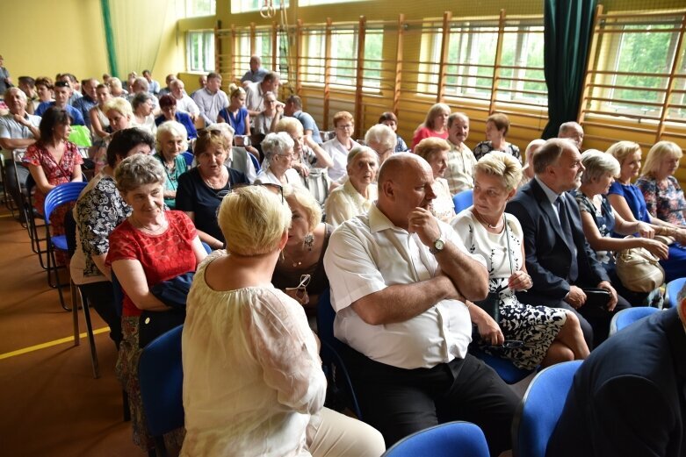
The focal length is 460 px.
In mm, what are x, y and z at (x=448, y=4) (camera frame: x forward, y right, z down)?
(7660, 1757, -3733)

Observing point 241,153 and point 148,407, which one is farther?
point 241,153

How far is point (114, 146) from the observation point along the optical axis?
2.74m

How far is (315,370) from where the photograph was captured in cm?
127

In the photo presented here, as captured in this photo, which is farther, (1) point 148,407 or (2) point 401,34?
(2) point 401,34

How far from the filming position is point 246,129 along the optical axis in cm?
675

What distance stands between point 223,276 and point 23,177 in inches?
180

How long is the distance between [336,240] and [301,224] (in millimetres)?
473

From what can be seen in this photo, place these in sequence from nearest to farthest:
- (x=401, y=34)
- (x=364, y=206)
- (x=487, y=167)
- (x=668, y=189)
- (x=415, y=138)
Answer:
1. (x=487, y=167)
2. (x=364, y=206)
3. (x=668, y=189)
4. (x=415, y=138)
5. (x=401, y=34)

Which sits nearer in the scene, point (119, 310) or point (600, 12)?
point (119, 310)

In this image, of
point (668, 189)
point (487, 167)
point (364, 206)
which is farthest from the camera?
point (668, 189)

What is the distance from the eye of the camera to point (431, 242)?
1.84 meters

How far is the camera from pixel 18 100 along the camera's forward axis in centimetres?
532

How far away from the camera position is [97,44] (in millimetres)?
14773

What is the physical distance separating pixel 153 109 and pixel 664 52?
6.30 m

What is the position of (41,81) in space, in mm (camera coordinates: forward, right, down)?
(7012, -4596, -2251)

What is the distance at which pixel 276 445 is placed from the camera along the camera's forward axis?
129 cm

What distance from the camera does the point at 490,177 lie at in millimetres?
2404

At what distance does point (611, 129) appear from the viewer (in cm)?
607

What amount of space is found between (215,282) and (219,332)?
0.16 m

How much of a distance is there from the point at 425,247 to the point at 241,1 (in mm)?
13394

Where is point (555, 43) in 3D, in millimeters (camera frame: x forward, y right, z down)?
(6137, 2838, -2474)

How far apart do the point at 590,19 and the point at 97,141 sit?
6180 mm
